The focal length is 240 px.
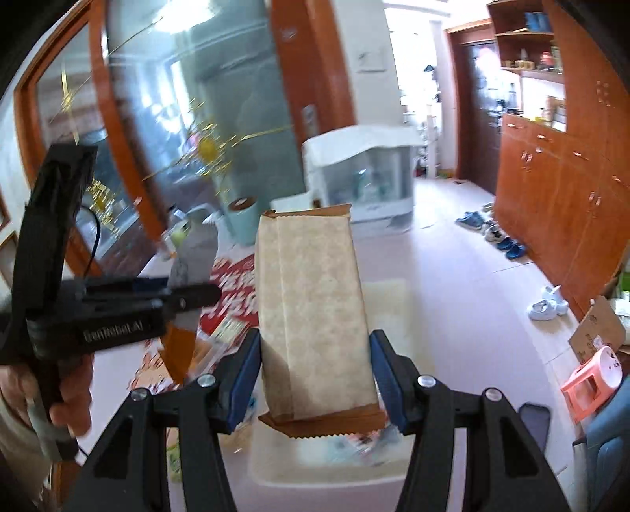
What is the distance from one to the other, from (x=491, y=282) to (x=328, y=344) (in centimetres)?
53.0

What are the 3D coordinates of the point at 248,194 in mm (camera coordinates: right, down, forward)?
(-234, -264, 783)

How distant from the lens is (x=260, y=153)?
2.276 feet

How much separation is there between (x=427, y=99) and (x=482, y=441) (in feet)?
11.139

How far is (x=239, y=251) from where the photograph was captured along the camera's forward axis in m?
0.746

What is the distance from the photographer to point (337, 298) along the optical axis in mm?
120

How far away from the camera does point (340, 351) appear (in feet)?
0.363

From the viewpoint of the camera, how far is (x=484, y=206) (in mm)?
1999

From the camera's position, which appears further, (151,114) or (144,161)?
(144,161)

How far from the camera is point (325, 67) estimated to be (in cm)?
50.1

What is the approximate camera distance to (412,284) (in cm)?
50.4

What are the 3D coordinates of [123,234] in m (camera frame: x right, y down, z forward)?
(-1.465, -0.278, 1.391)

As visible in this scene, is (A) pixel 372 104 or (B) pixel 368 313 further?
(A) pixel 372 104

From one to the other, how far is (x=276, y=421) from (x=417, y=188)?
297.3 cm

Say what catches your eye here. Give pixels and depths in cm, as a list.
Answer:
- long tan packet (311,307): 11.8 cm
- silver packet (193,252): 15.9 cm
- white tray (390,294): 42.2 cm

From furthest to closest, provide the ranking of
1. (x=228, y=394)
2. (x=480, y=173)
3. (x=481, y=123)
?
(x=480, y=173) → (x=481, y=123) → (x=228, y=394)

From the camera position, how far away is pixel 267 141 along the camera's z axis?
67.1 cm

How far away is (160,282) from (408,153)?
582 millimetres
